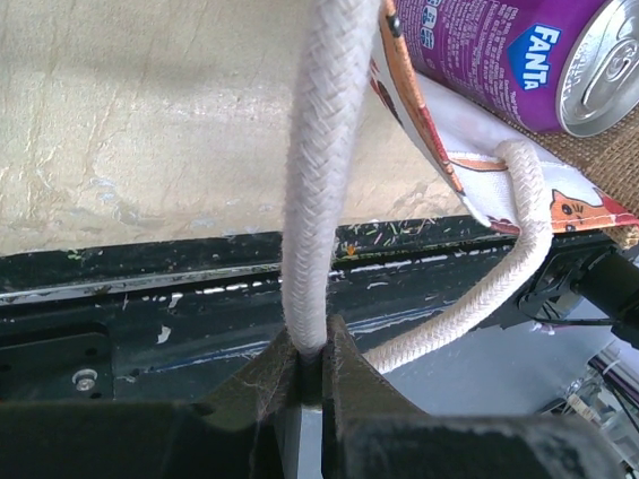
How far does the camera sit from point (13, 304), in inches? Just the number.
9.4
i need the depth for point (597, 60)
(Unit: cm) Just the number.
14.1
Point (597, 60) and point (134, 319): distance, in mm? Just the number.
263
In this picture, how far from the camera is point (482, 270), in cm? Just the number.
41.3
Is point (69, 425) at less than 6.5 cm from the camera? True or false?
True
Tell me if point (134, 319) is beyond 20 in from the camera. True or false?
False
